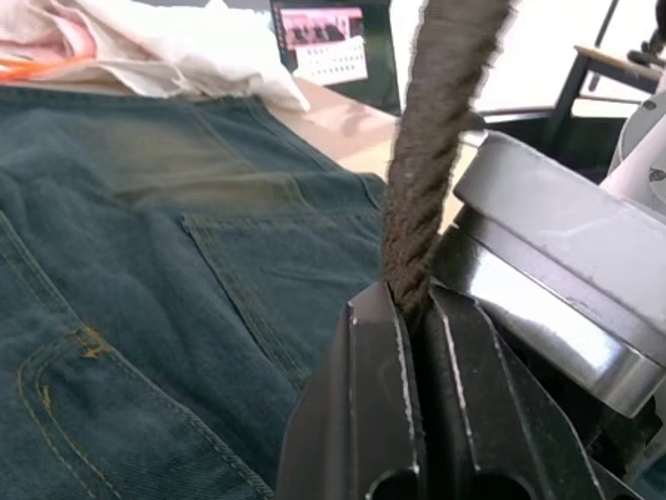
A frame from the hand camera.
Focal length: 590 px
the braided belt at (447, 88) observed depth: 7cm.
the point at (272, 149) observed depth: 47cm.
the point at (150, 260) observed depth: 29cm.
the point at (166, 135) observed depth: 44cm.
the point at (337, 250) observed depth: 36cm.
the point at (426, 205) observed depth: 8cm.
